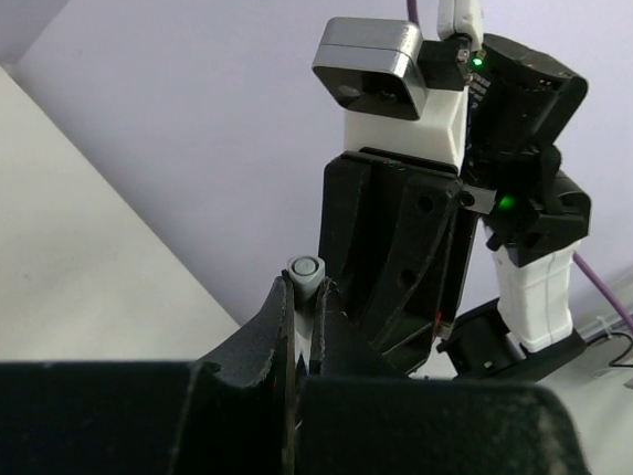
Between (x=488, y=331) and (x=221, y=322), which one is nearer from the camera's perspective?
(x=488, y=331)

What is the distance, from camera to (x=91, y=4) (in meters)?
0.71

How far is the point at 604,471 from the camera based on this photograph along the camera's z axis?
3.382 ft

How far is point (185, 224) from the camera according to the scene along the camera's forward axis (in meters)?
0.82

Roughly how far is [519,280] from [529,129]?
17.5cm

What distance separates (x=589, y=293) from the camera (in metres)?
0.82

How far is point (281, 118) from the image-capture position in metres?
0.74

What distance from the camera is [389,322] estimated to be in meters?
0.19

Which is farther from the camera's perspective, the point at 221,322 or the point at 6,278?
the point at 221,322

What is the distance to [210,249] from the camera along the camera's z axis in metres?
0.83

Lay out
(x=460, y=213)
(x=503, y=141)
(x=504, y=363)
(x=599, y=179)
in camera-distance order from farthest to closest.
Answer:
(x=599, y=179), (x=504, y=363), (x=503, y=141), (x=460, y=213)

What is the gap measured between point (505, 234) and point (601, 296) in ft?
2.24

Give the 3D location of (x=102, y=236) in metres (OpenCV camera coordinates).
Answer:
(-0.327, -0.001, 0.667)

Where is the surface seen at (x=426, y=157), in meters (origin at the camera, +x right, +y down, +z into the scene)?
(0.051, -0.037, 0.199)

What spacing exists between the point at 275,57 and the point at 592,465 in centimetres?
117.7

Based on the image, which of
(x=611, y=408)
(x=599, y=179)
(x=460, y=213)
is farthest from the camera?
(x=611, y=408)

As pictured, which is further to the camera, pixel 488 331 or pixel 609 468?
pixel 609 468

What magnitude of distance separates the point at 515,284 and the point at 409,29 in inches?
11.40

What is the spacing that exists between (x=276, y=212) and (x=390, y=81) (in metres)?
0.64

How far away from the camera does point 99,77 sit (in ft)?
2.45

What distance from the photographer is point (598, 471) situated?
1.03 m

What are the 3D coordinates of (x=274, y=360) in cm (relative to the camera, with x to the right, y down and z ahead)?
(-0.8, 2.3, 8.2)

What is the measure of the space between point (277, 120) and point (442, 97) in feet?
1.93
